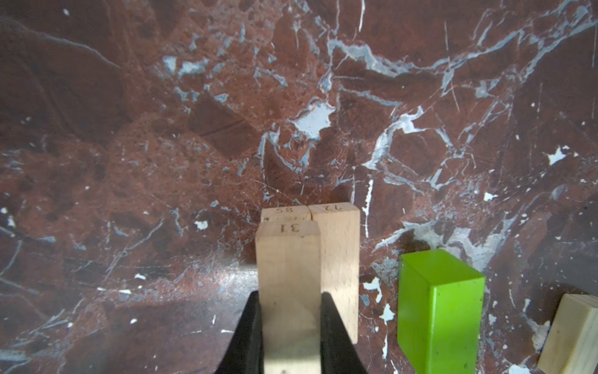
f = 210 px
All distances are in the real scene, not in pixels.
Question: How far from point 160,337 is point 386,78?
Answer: About 183 mm apart.

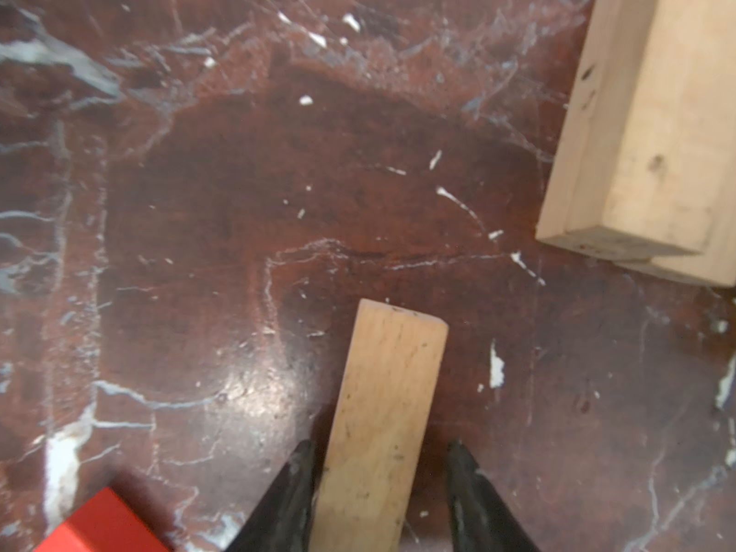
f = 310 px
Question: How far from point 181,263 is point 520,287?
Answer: About 106 mm apart.

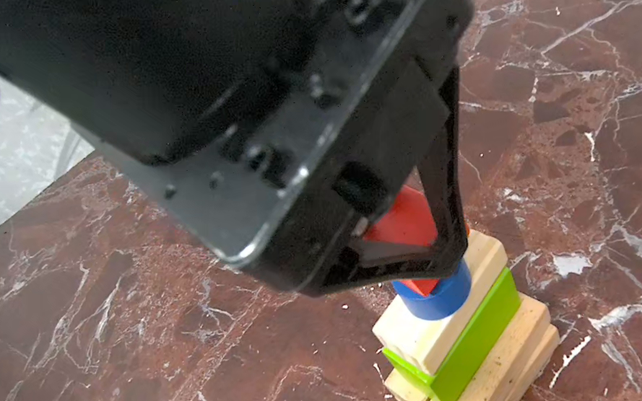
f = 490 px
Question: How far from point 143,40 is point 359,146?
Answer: About 37 mm apart.

